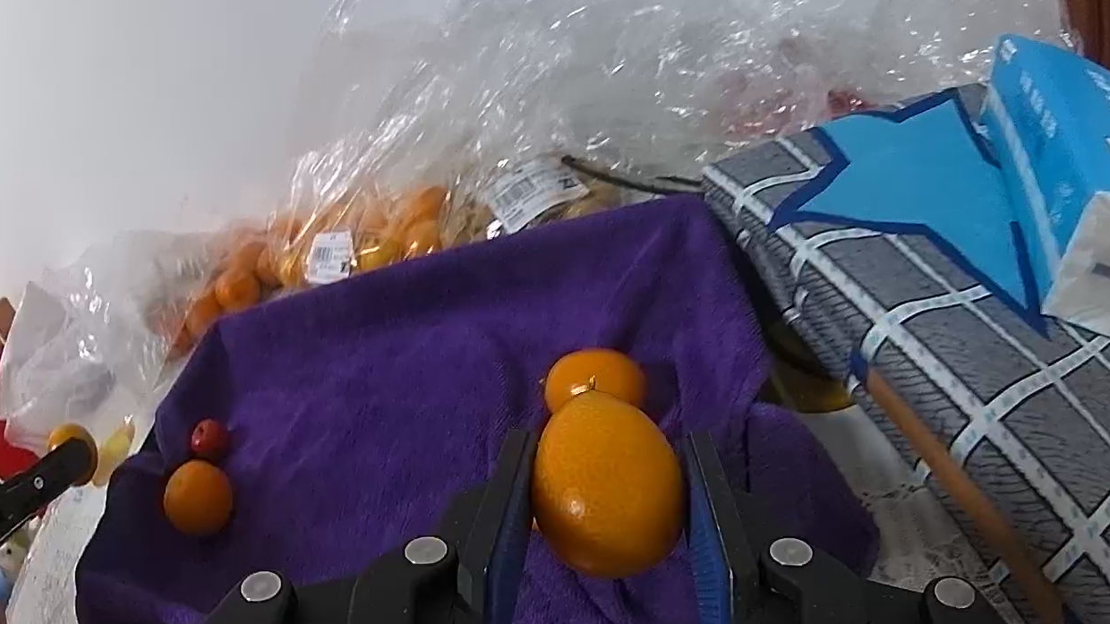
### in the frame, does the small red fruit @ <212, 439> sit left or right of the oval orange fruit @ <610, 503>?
left

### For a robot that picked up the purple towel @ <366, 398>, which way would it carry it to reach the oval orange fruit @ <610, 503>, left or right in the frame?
right

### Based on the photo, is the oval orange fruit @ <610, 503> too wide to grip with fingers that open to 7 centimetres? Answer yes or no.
no

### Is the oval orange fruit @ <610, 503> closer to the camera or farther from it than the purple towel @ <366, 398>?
closer

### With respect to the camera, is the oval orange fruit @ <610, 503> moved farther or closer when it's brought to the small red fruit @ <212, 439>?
farther

